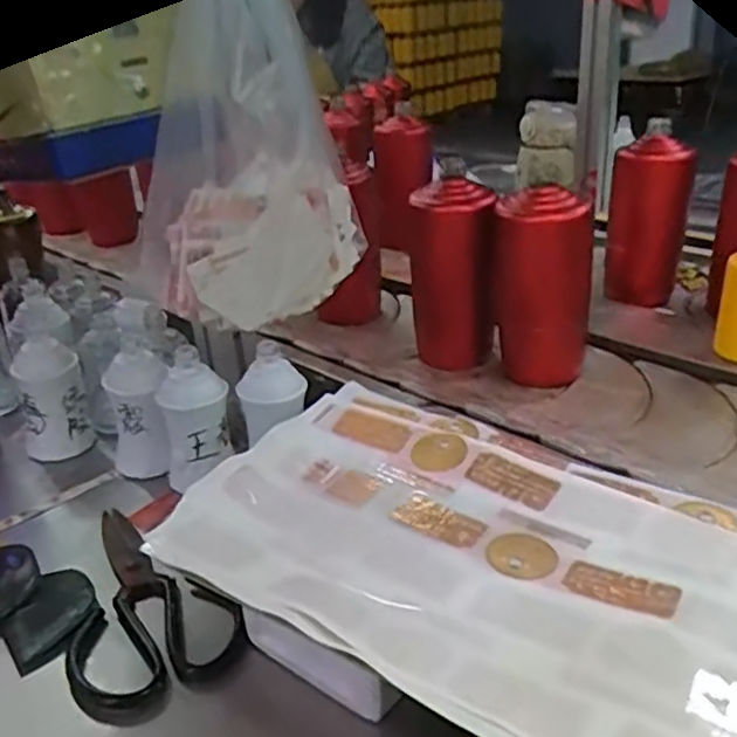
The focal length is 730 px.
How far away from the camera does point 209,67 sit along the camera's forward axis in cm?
48.0

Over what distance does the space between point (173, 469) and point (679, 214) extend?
22.97 inches

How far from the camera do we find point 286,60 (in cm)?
49.4

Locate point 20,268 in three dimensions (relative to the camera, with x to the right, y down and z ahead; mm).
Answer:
(-354, -102, 743)

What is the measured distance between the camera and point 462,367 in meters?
0.71

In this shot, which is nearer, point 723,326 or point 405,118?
point 723,326

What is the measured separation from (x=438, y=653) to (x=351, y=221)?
13.88 inches

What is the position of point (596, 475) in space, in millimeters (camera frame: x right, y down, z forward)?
(152, 72, 489)

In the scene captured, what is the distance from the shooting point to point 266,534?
456mm

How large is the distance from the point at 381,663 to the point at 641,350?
45.4cm

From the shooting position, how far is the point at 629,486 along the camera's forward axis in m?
0.48

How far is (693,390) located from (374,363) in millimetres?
299

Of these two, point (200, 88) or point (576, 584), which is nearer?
point (576, 584)

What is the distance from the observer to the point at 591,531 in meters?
0.45

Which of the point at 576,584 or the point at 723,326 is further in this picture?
the point at 723,326

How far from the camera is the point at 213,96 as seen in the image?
1.596ft

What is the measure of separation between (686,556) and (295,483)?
0.819 ft

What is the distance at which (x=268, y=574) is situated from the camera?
1.406 feet

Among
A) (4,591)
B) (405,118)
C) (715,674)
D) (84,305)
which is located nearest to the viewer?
(715,674)

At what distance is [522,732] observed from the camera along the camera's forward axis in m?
0.32

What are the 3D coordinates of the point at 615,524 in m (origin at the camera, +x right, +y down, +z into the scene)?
(0.151, 0.096, 0.448)

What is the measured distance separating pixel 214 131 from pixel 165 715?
0.36 m

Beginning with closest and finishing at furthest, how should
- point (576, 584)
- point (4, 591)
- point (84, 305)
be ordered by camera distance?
point (576, 584) < point (4, 591) < point (84, 305)
